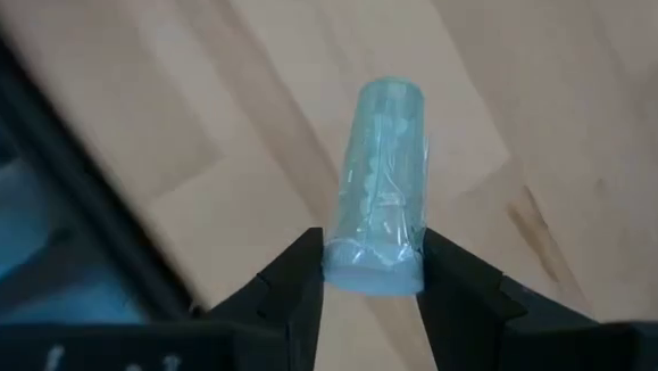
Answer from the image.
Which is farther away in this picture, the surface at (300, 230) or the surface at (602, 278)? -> the surface at (602, 278)
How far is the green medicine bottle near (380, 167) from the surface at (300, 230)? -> approximately 109mm
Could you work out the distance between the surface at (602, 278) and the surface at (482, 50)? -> approximately 167mm
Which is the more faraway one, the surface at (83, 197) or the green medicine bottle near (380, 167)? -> the surface at (83, 197)
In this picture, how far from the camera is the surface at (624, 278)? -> approximately 238mm
